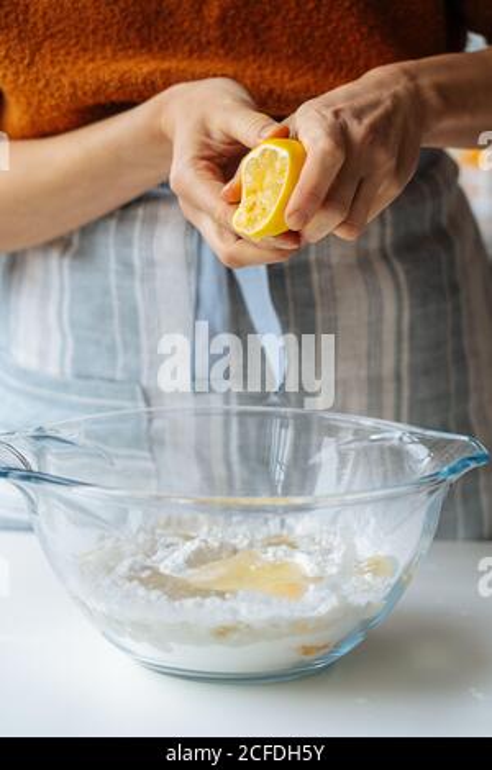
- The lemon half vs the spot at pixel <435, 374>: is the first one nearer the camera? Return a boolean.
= True
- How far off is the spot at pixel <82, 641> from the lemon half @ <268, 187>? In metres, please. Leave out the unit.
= 0.280
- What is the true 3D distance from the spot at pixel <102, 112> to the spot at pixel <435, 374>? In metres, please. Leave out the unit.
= 0.300
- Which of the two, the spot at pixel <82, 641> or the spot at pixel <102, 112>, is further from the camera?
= spot at pixel <102, 112>
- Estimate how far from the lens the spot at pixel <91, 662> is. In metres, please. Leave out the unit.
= 1.103
